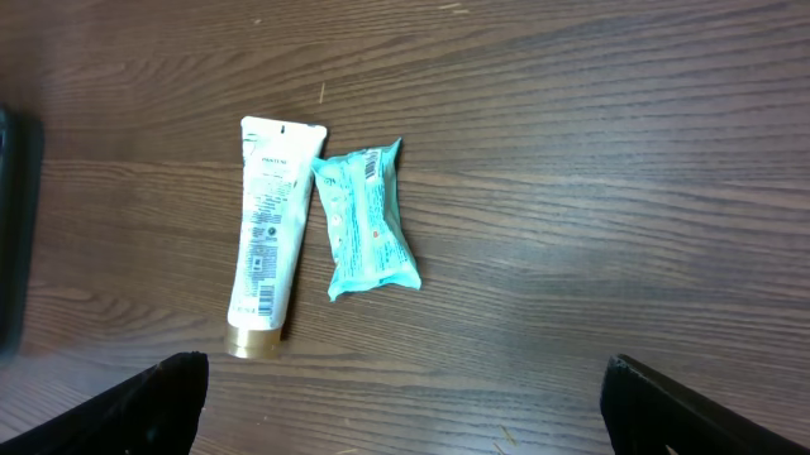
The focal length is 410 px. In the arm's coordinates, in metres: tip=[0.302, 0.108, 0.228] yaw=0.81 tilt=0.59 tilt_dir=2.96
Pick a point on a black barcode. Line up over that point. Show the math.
Black barcode: pixel (266, 290)
Going straight down, the gripper lands at: (508, 286)
Offset right in the picture ≈ -0.194 m
Offset up in the picture ≈ -0.007 m
Picture right, in the arm's axes = (cos(yaw), sin(yaw)) = (cos(0.81), sin(0.81)) = (0.689, 0.724)
Picture up, in the arm's axes = (-sin(yaw), cos(yaw)) = (-0.724, 0.689)
Move = offset right · picture right + offset up · picture up = -0.194 · (0.689, 0.724) + (-0.007) · (-0.724, 0.689) = (-0.129, -0.145) m
Target = tip + move = (0.302, 0.108) + (-0.129, -0.145) = (0.173, -0.037) m
Distance to move = √((-0.129)² + (-0.145)²) = 0.194 m
Lined up before moving (within 0.02 m)? 0.194 ≥ 0.02, so no
